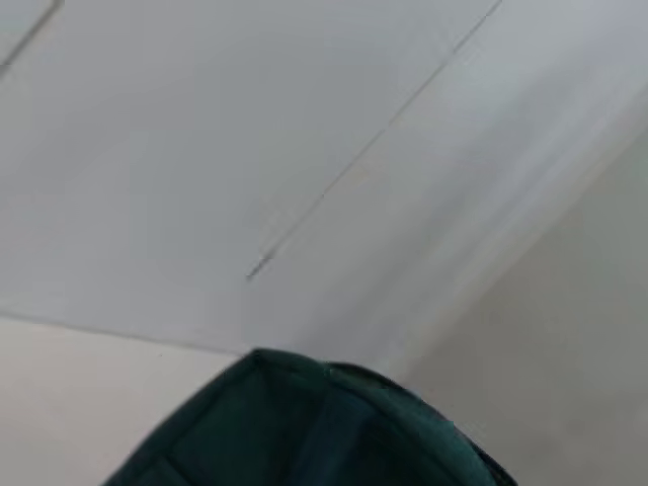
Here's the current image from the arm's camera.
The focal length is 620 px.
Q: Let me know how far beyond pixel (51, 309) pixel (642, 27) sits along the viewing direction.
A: 54.8 centimeters.
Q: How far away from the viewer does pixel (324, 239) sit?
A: 75.7 centimeters.
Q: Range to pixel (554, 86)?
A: 94.7 centimeters.
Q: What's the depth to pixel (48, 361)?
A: 46.3 centimeters.
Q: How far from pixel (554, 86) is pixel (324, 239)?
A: 46.3 centimeters.
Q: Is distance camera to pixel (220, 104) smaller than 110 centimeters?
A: Yes.
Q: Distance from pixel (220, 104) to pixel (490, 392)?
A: 147.5 centimeters.
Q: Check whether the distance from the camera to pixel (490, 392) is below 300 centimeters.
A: Yes.
